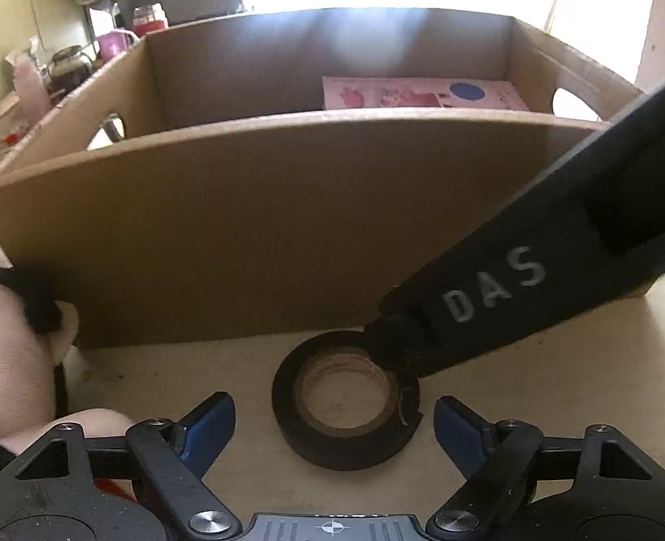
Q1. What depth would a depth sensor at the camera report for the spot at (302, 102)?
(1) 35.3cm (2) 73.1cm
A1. (1) 35.3cm

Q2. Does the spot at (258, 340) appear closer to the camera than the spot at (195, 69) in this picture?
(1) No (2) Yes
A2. (2) Yes

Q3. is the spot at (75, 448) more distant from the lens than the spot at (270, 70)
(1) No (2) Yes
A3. (1) No

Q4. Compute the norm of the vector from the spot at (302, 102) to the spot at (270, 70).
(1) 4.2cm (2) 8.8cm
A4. (1) 4.2cm

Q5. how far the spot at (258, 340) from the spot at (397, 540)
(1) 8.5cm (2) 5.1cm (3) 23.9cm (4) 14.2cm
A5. (4) 14.2cm

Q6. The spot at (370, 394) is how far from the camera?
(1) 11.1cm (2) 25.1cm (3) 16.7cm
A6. (3) 16.7cm

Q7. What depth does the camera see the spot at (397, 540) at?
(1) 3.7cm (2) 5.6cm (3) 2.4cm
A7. (2) 5.6cm

